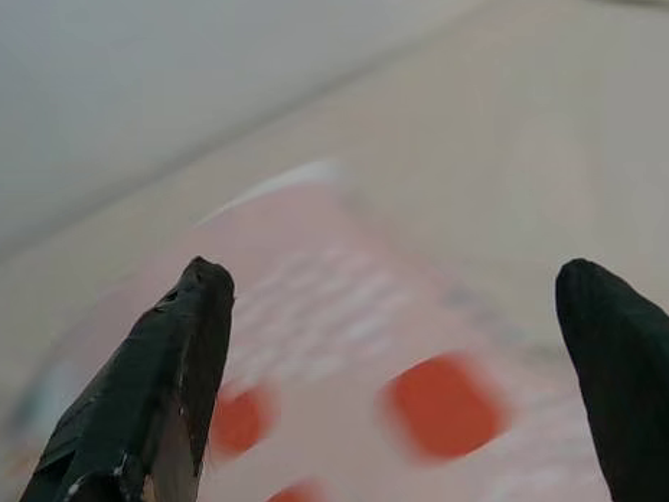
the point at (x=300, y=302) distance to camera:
38.1 cm
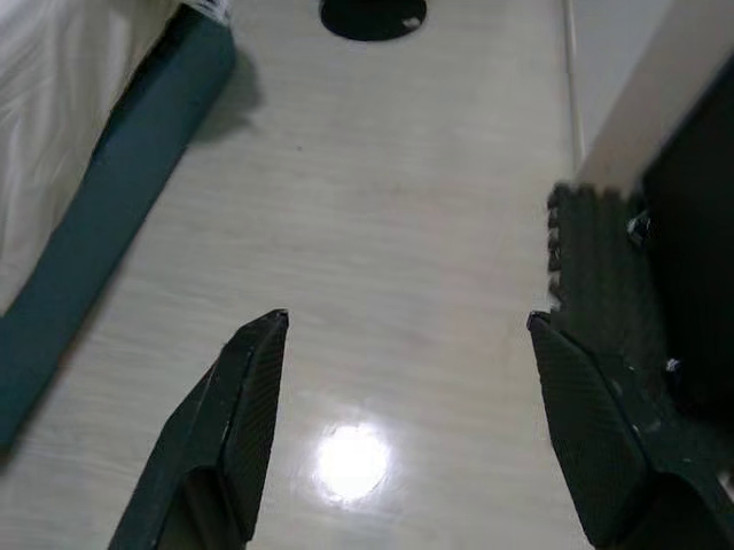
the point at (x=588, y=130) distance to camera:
97.1 cm
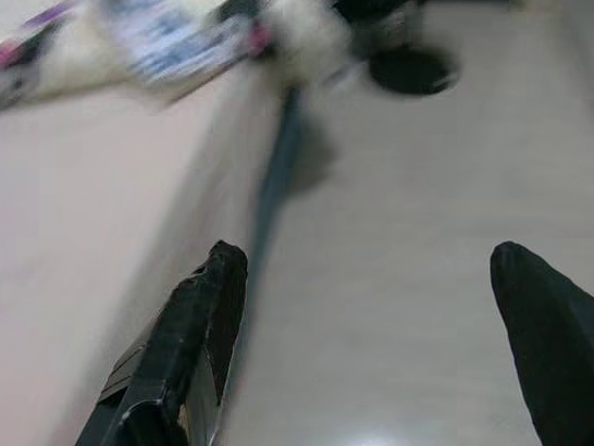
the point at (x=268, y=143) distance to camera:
88.3 cm
